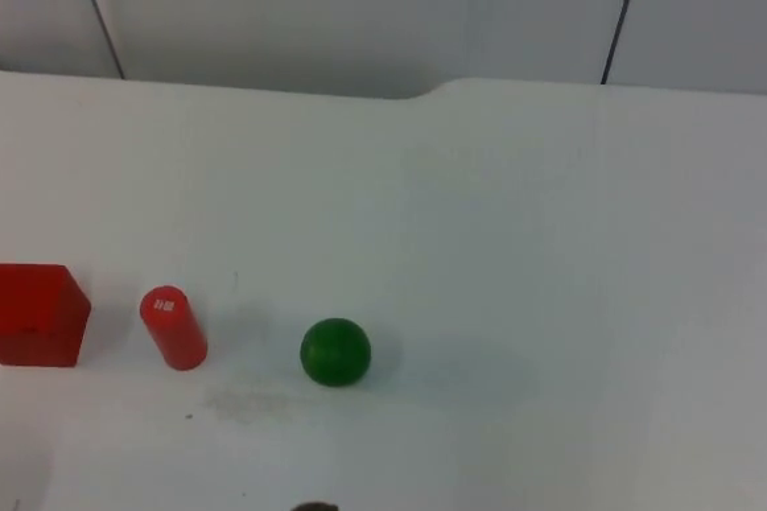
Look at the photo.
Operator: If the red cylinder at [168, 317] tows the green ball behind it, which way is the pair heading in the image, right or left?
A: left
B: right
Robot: A
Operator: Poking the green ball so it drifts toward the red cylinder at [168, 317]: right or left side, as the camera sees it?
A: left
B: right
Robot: B
